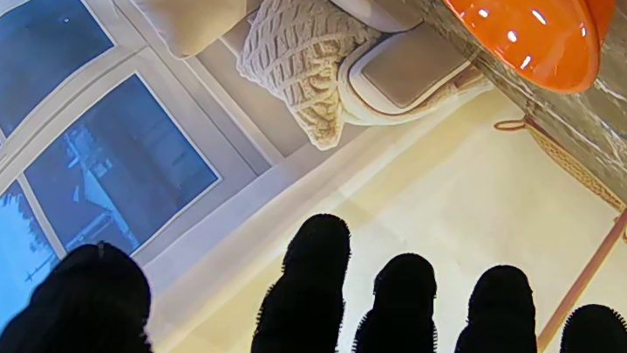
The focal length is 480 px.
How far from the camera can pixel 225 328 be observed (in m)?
0.51

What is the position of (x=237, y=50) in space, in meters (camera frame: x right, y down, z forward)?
(-0.100, -0.168, 0.650)

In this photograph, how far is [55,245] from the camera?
61.5 centimetres

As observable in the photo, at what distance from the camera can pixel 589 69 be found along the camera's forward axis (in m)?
0.22

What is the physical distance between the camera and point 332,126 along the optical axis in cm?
56.9

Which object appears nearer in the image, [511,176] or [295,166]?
[511,176]

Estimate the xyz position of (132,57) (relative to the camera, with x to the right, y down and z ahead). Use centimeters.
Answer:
(-24.9, -16.4, 68.0)

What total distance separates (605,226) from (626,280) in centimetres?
5.5

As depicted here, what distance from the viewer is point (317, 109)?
0.58 meters

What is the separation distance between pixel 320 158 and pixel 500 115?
0.21 metres

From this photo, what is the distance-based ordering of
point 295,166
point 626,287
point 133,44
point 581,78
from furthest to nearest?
1. point 133,44
2. point 295,166
3. point 626,287
4. point 581,78

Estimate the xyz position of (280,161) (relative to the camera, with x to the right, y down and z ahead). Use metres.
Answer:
(-0.038, -0.018, 0.572)

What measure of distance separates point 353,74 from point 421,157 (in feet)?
0.45

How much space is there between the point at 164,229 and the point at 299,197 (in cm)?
16.9

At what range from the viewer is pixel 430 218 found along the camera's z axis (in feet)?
1.65

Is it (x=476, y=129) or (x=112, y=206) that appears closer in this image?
(x=476, y=129)

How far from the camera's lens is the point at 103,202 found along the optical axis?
61.5 cm

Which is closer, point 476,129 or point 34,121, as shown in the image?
point 476,129

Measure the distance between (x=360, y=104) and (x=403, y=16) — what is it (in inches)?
5.03

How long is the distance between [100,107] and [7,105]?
0.548ft

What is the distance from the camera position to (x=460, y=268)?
47.8cm

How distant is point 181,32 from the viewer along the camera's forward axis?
676 millimetres

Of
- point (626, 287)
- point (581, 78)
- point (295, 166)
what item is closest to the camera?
point (581, 78)
